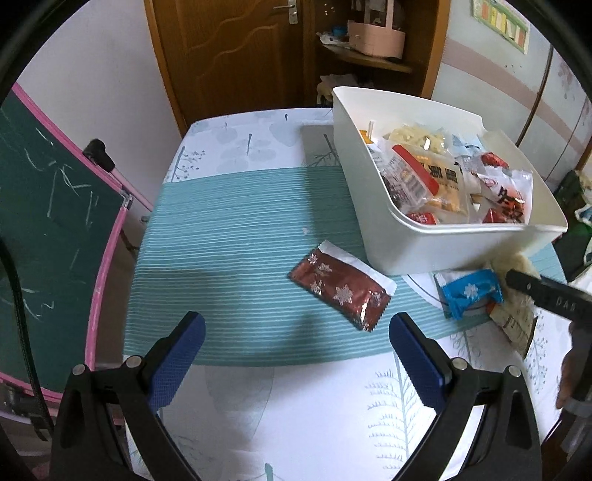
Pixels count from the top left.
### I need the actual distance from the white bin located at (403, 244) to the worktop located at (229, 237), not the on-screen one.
0.164 metres

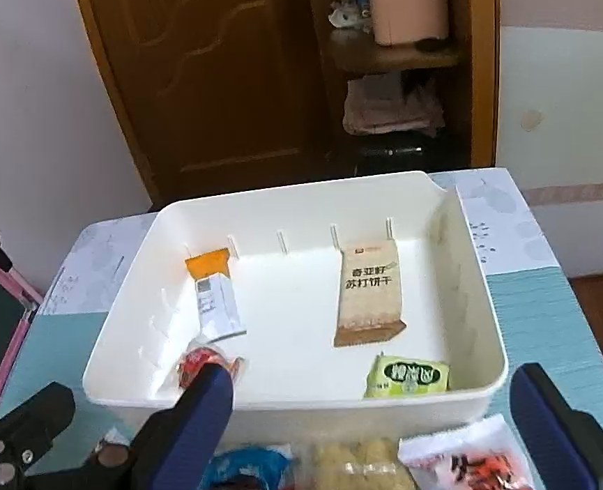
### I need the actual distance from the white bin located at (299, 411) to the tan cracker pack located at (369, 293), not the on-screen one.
0.168 metres

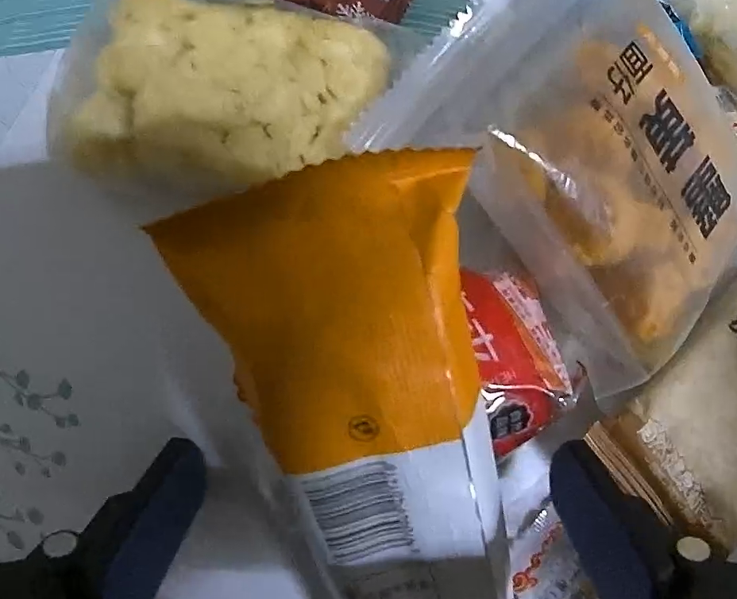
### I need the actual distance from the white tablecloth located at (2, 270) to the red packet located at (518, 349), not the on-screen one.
0.142 metres

